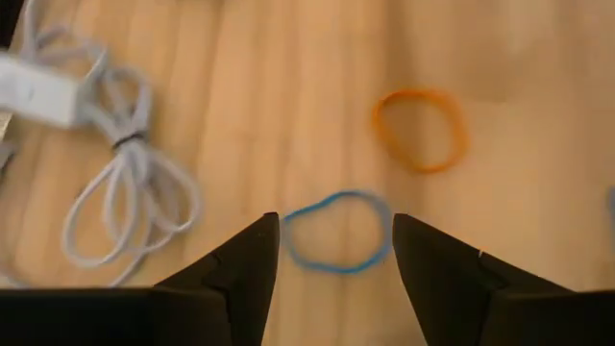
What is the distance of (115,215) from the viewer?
17.0 centimetres

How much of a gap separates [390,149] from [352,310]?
0.102m

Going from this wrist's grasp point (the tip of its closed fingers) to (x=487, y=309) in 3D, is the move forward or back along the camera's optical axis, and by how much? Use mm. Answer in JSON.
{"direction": "back", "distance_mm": 51}

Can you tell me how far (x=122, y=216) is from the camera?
0.171m

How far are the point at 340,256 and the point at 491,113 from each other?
14.3cm

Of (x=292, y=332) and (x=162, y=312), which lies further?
(x=292, y=332)

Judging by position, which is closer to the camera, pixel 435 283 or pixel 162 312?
pixel 162 312

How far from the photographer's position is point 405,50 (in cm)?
22.0

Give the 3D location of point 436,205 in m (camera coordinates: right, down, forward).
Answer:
(0.080, 0.019, 0.197)

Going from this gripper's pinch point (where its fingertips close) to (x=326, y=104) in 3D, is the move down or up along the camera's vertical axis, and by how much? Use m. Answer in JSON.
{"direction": "up", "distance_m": 0.067}

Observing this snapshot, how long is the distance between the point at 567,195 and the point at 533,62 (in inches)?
3.85

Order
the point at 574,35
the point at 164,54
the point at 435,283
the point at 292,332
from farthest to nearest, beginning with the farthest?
the point at 574,35
the point at 164,54
the point at 292,332
the point at 435,283

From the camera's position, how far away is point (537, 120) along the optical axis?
0.702ft

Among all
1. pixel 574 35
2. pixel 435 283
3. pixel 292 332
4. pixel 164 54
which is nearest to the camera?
pixel 435 283

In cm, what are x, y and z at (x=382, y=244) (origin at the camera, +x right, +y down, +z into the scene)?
(4.4, 4.2, 19.0)

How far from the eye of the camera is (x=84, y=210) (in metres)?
0.178

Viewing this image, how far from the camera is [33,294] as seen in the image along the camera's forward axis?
36 millimetres

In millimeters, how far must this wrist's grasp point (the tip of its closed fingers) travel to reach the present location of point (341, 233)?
82

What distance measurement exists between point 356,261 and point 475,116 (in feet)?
0.420

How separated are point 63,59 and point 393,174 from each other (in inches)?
8.64

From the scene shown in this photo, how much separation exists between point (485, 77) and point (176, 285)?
23.7 centimetres

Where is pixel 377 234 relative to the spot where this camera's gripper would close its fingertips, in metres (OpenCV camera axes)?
(0.031, 0.017, 0.081)

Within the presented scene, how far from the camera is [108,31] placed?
8.25 inches

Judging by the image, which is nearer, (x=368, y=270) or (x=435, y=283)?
(x=435, y=283)

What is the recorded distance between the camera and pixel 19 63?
161 mm

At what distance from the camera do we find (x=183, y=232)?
0.184m

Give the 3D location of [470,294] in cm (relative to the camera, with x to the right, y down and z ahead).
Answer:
(3.3, 2.5, 6.4)
